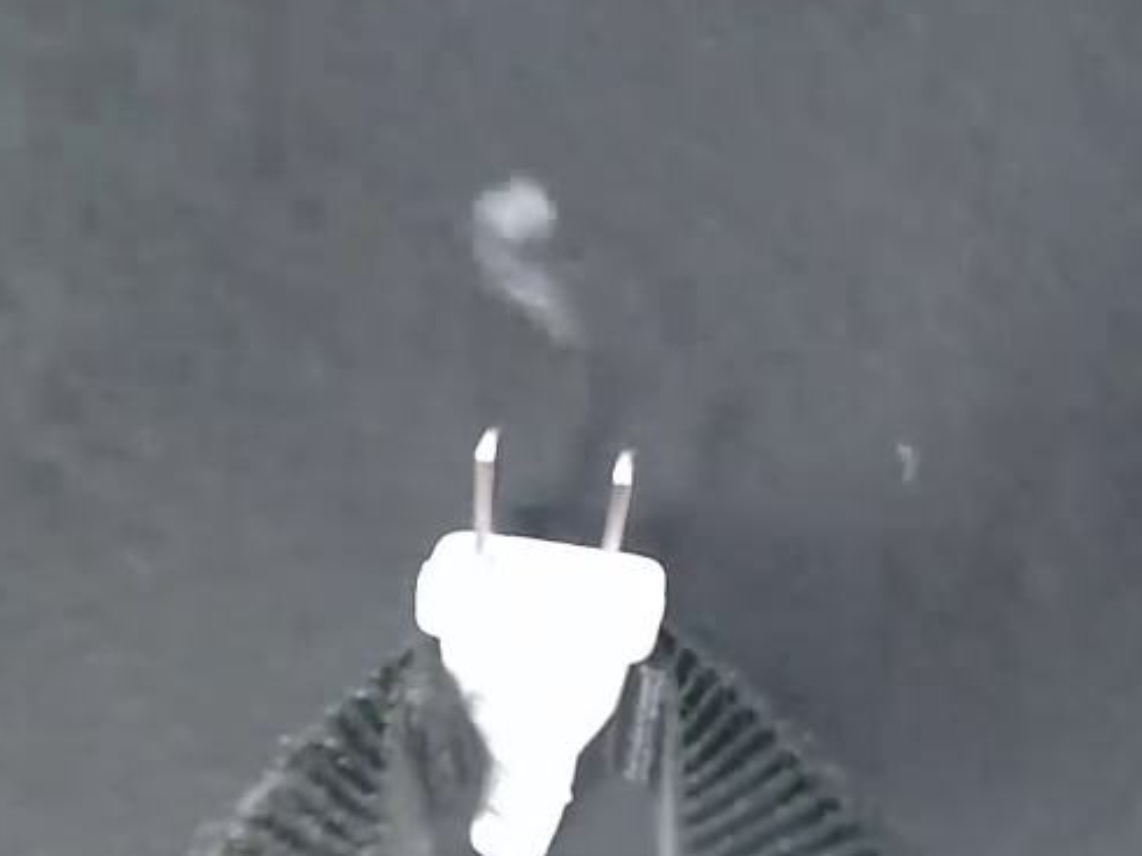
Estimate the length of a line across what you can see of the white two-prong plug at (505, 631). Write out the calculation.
True size ≈ 2.3 cm
Edges: (417, 592), (624, 684)
Size in the image = √((624 − 417)² + (684 − 592)²) = 227 px
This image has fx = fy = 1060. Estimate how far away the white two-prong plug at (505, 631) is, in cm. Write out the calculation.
Depth = focal length × true size / size in the image = 1060 × 2.3 / 227 = 10.7 cm
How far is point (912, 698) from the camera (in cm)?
13.5
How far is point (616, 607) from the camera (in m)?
0.106
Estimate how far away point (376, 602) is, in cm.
12.4
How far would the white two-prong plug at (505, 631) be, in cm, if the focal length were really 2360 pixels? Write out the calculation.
Depth = focal length × true size / size in the image = 2360 × 2.3 / 227 = 23.9 cm
